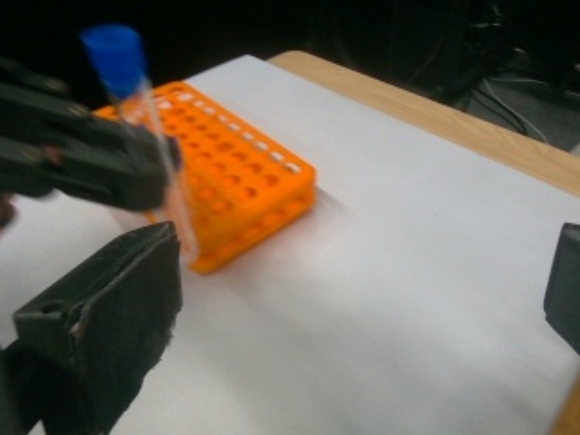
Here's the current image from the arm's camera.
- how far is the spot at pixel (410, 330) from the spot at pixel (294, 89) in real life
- Going straight from the spot at pixel (294, 89) to the spot at pixel (410, 330) covers 37 cm.
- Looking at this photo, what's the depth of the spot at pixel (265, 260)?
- The distance from the camera to the spot at pixel (265, 260) is 33 cm.
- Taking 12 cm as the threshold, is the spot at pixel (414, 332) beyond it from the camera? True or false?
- true
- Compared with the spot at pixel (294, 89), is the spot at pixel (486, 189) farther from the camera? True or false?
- false
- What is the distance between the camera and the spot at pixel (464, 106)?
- The camera sees the spot at pixel (464, 106) at a depth of 164 cm.
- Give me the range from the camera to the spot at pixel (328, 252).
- Looking through the camera, the spot at pixel (328, 252) is about 33 cm away.
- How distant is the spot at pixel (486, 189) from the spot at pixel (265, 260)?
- Going straight from the spot at pixel (265, 260) to the spot at pixel (486, 189) covers 22 cm.
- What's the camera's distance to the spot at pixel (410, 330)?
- The spot at pixel (410, 330) appears at a camera distance of 27 cm.
